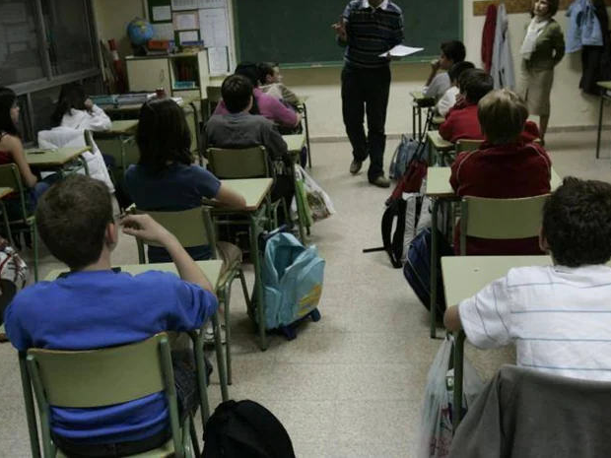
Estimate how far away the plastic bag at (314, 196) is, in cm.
437.9
